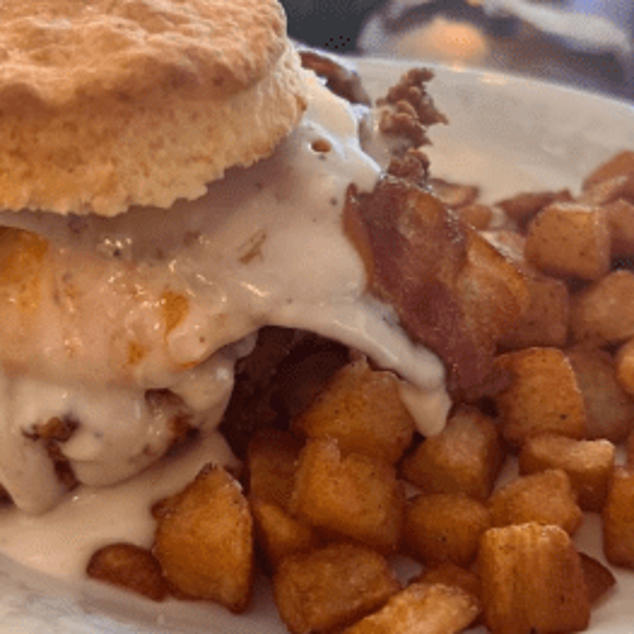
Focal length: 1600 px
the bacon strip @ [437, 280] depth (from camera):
0.282 m
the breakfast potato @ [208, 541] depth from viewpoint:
0.259 m
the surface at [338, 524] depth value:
0.264 m
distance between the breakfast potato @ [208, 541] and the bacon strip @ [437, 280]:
0.062 m
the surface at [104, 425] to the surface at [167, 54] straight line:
0.064 m
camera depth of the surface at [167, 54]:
0.245 m
